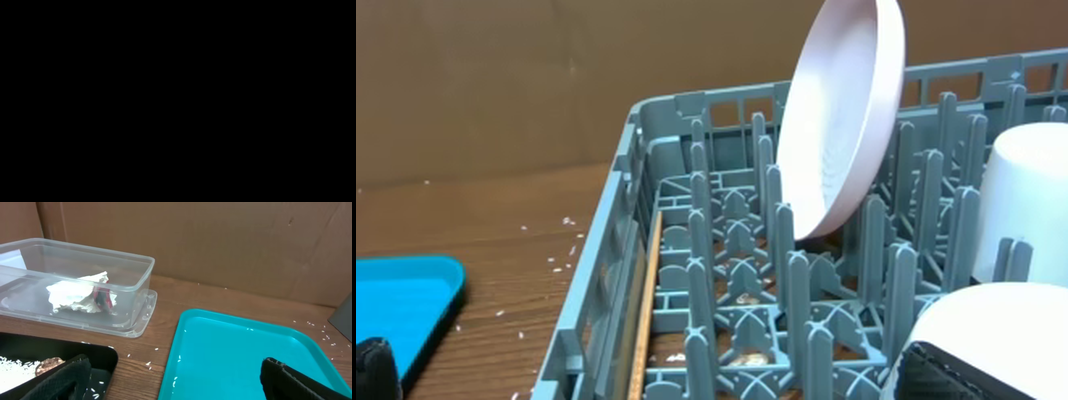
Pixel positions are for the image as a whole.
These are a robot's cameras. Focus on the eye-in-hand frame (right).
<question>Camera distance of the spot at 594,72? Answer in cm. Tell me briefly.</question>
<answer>The spot at 594,72 sits 58.0cm from the camera.</answer>
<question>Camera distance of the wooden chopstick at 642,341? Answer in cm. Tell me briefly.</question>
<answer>The wooden chopstick at 642,341 sits 32.4cm from the camera.</answer>
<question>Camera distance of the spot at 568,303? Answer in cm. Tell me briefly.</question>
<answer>The spot at 568,303 sits 24.0cm from the camera.</answer>
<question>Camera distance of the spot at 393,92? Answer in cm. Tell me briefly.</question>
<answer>The spot at 393,92 sits 58.1cm from the camera.</answer>
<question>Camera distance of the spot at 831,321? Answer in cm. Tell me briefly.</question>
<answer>The spot at 831,321 sits 32.9cm from the camera.</answer>
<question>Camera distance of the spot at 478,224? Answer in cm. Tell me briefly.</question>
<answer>The spot at 478,224 sits 52.5cm from the camera.</answer>
